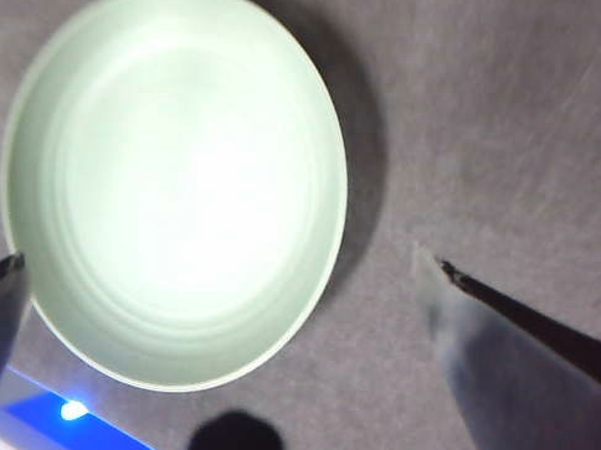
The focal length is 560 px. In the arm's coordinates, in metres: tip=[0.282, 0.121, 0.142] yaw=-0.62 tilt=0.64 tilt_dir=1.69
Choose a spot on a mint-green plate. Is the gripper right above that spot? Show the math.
Mint-green plate: pixel (174, 169)
Spot straight below the gripper: (360, 242)
Offset right in the image ≈ -0.098 m
Offset up in the image ≈ 0.036 m
Image right, in the arm's axes = (cos(yaw), sin(yaw)) = (cos(-0.62), sin(-0.62)) = (0.814, -0.581)
Image up, in the arm's axes = (-sin(yaw), cos(yaw)) = (0.581, 0.814)
Move = offset right * image right + offset up * image up = -0.098 * (0.814, -0.581) + 0.036 * (0.581, 0.814) = (-0.059, 0.086) m
Target = tip + move = (0.282, 0.121) + (-0.059, 0.086) = (0.223, 0.207) m
Length of the move = sqrt((-0.059)^2 + 0.086^2) = 0.104 m
Lined up (within 0.02 m)? 0.104 >= 0.02, so no
